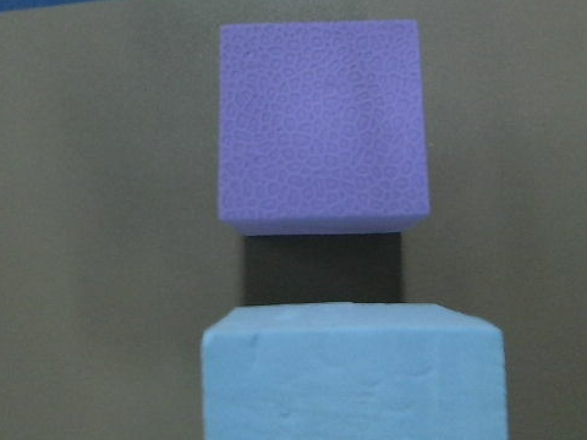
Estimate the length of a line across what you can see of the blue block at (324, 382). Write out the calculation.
True span ≈ 5.8 cm
Edge pixels: (202, 382), (505, 382)
Span in pixels = 505 - 202 = 303 px
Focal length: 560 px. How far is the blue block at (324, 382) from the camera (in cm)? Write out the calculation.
Depth = focal length · true span / span in pixels = 560 · 5.8 / 303 = 10.7 cm
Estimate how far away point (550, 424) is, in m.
0.205
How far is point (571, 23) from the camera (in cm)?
23.4
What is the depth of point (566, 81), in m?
0.230
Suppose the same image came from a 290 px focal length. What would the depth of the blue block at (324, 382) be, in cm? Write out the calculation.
Depth = focal length · true span / span in pixels = 290 · 5.8 / 303 = 5.6 cm
